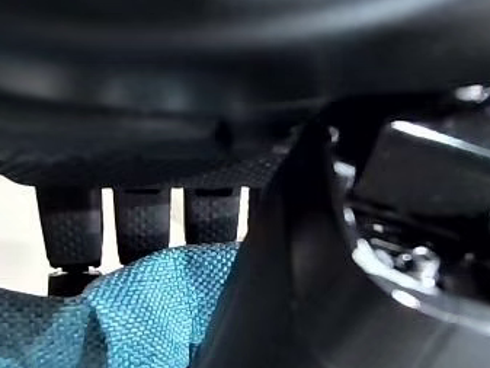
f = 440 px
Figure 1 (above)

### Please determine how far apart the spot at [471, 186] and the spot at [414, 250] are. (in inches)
~0.5 inches

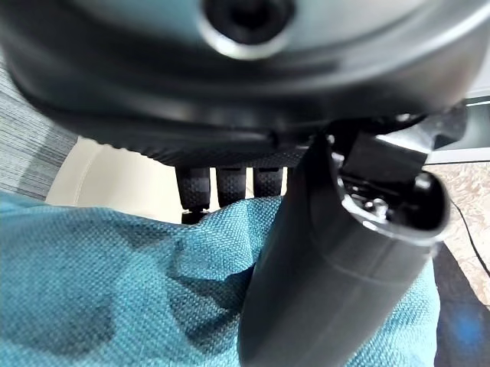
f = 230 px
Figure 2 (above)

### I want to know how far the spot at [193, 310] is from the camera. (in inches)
~3.6 inches

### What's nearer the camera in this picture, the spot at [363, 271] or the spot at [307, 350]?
the spot at [363, 271]

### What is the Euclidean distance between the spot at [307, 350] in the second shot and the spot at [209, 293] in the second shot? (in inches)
~1.6 inches

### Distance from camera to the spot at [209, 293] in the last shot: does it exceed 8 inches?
nope

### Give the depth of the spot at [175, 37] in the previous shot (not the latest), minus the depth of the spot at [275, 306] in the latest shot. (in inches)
-0.8 inches

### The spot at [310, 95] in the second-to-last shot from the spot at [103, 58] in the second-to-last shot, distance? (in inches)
~1.2 inches

